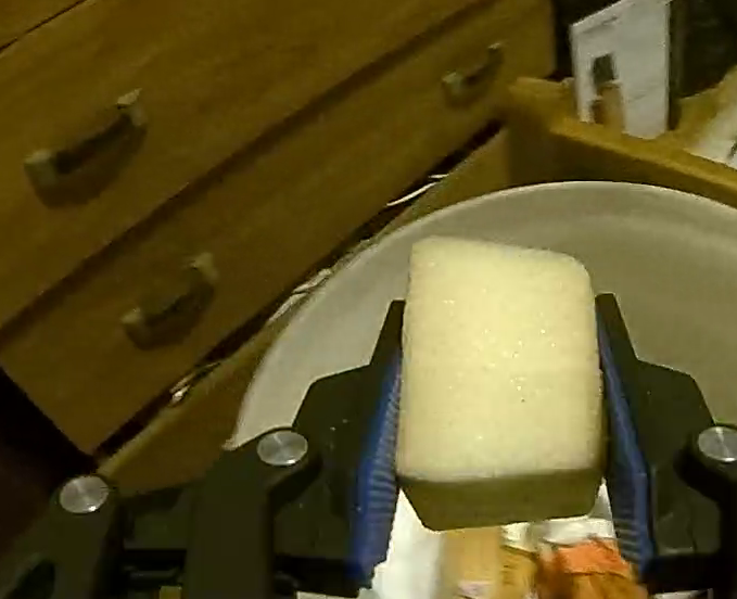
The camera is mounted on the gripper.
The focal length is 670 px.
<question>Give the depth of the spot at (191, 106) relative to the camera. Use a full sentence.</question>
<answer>The spot at (191, 106) sits 52.4 centimeters from the camera.</answer>
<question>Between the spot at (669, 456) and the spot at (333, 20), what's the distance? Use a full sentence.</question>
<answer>The straight-line distance between the spot at (669, 456) and the spot at (333, 20) is 57.5 centimeters.</answer>
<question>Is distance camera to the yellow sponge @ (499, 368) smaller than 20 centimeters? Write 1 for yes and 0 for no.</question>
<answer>1</answer>
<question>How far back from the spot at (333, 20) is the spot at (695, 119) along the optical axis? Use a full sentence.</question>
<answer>Behind the spot at (333, 20), at a greater camera distance, sits the spot at (695, 119), by 50.3 centimeters.</answer>
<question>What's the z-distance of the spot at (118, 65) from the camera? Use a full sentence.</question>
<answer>From the lens, the spot at (118, 65) is about 46.3 centimeters away.</answer>
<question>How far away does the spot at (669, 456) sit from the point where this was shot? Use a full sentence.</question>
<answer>The spot at (669, 456) sits 7.7 centimeters from the camera.</answer>
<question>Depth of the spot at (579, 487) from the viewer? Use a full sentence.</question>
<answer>Relative to the camera, the spot at (579, 487) sits at a depth of 9.6 centimeters.</answer>
